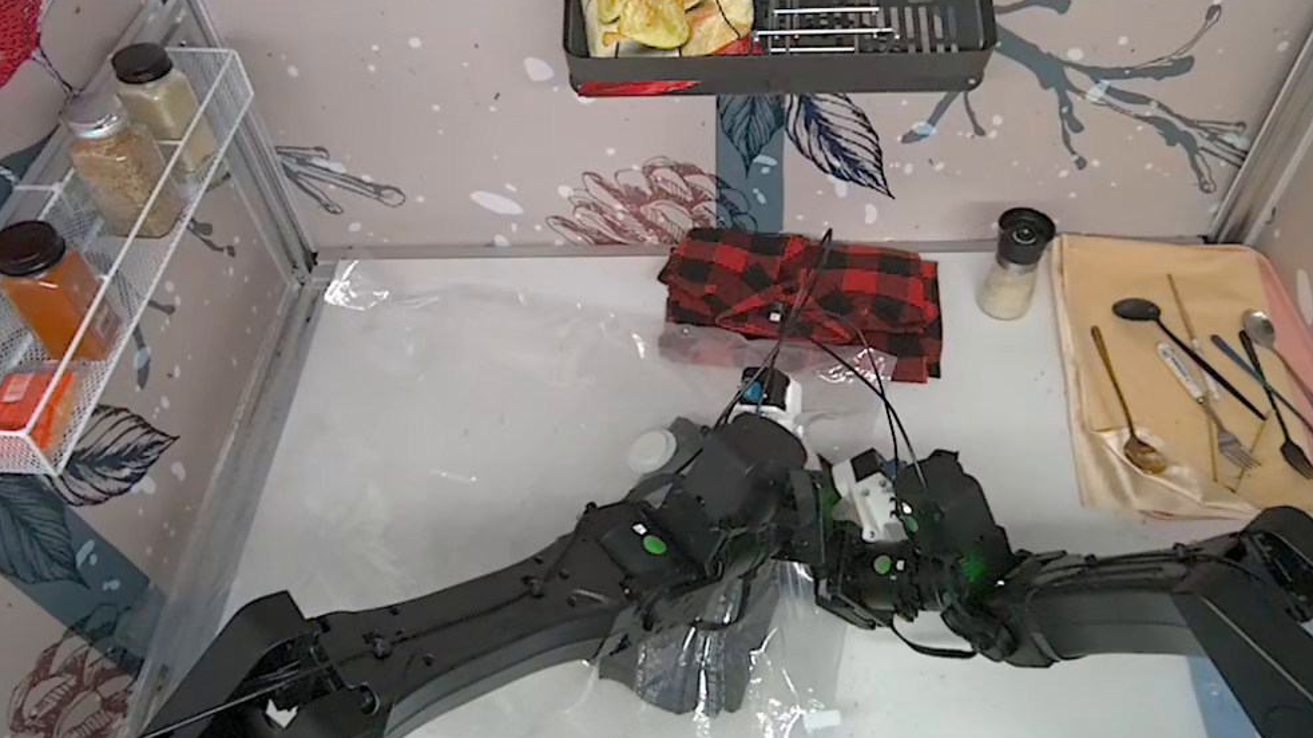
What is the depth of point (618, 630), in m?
0.577
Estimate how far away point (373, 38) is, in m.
1.078
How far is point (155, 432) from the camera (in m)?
0.987
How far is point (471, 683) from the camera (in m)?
0.505
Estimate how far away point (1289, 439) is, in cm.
103.9
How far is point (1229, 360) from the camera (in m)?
1.110
